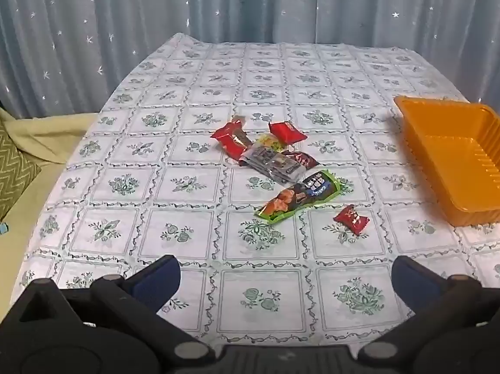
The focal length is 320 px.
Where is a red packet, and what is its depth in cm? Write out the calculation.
Location: (349, 217)
Edge pixels: (341, 211), (364, 227)
Apparent size = √((364 - 341)² + (227 - 211)²) = 28 px
Actual size ≈ 3.6 cm
Distance from the camera = focal length · actual size / apparent size = 320 · 3.6 / 28 = 41.1 cm
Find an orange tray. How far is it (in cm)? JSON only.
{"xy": [485, 176], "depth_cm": 47.9}
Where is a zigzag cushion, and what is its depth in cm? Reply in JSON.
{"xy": [7, 170], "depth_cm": 81.7}
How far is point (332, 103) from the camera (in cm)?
62.8
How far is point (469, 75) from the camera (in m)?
1.044
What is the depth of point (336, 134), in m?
0.550
